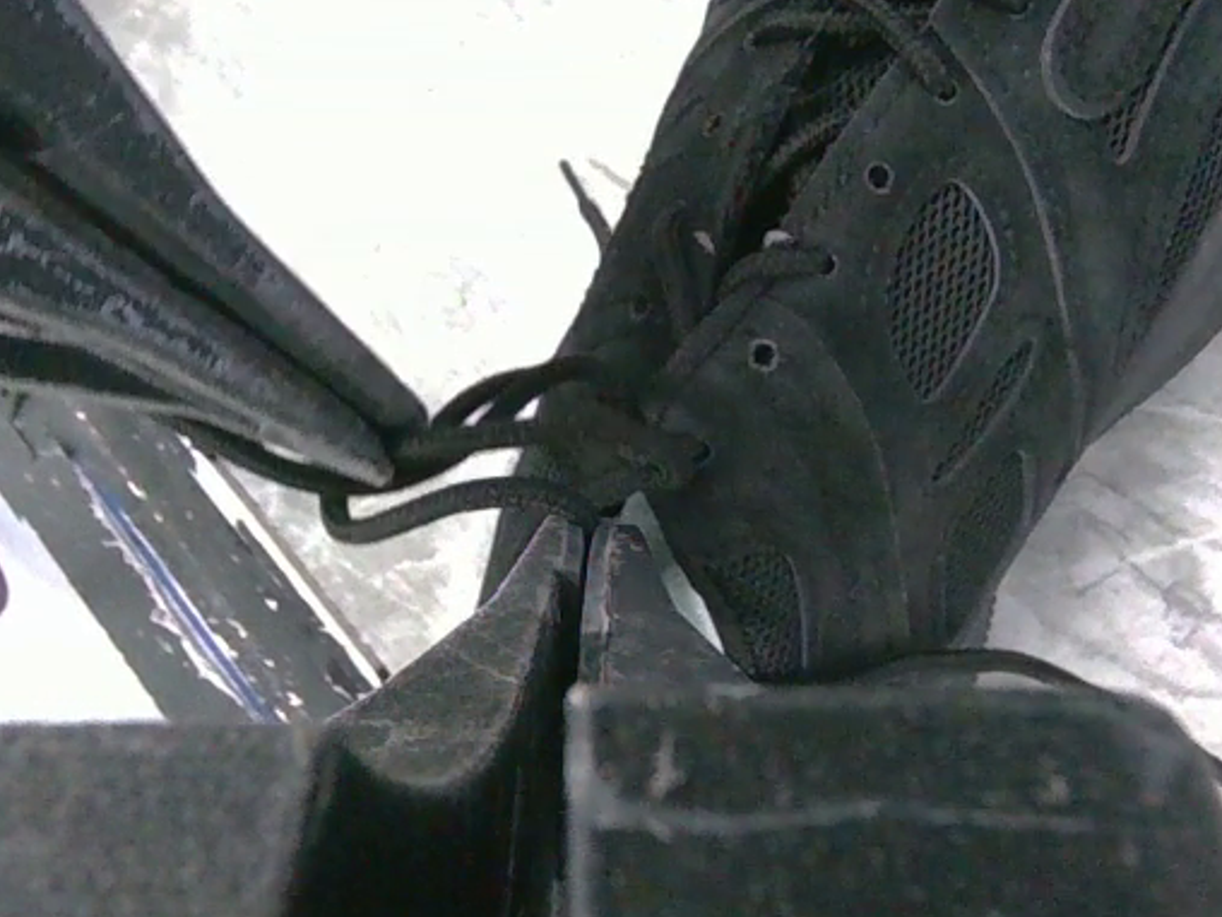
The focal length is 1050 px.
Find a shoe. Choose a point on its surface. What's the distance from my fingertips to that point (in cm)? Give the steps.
Where the fingertips would meet: at (599, 543), depth ≈ 14.9 cm
Shoe: at (1006, 114), depth ≈ 14.6 cm
Forward = object depth - fingertip depth = 14.6 - 14.9 = -0.3 cm
Right of the fingertips ≈ 5.7 cm
Down from the fingertips ≈ -6.0 cm
Straight-line distance = √(forward² + right² + down²) = √((-0.3)² + 5.7² + (-6.0)²) = 8.3 cm
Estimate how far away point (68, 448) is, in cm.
44.5
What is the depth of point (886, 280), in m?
0.147
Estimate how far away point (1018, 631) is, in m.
0.229
